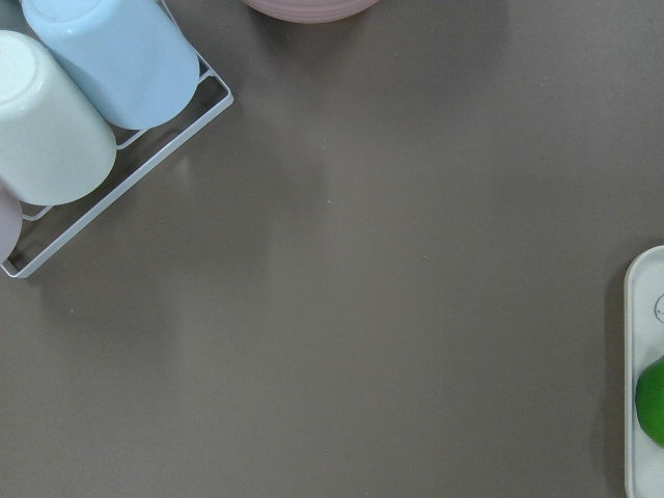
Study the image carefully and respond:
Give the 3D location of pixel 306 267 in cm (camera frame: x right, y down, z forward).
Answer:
(-2.1, 1.2, 39.2)

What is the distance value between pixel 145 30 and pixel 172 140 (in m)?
0.130

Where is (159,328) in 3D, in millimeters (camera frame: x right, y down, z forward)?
(-138, 61, 386)

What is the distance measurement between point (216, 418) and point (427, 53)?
347mm

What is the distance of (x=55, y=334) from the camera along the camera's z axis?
0.384 metres

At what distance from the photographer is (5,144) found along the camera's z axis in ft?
0.839

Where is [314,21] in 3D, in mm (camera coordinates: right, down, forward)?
(-13, -174, 364)

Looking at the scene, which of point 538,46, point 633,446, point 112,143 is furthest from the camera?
point 538,46

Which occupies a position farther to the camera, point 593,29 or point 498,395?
point 593,29

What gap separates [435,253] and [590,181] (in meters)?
0.144

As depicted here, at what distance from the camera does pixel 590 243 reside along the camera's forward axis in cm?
39.6

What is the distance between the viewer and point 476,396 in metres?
0.385

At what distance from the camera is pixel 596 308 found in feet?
1.285

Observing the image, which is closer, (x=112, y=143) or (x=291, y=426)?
(x=112, y=143)

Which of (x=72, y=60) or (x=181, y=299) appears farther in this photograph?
(x=181, y=299)

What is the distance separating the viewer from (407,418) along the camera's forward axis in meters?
0.382

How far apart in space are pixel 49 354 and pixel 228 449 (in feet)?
0.531

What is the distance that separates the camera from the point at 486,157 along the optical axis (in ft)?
1.317

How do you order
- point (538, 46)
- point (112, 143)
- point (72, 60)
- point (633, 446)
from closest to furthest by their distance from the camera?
1. point (72, 60)
2. point (112, 143)
3. point (633, 446)
4. point (538, 46)

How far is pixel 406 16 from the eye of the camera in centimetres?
41.1

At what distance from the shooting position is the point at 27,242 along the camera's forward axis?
38.8 cm

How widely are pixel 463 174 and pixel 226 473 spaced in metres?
0.305

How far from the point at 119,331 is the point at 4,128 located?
187 millimetres
